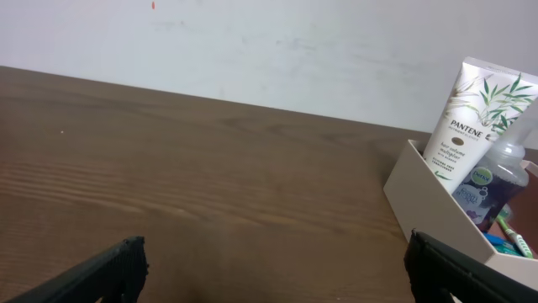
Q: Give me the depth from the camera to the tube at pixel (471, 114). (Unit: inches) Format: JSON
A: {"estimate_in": 11.7}
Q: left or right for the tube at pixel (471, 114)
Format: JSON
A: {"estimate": "right"}
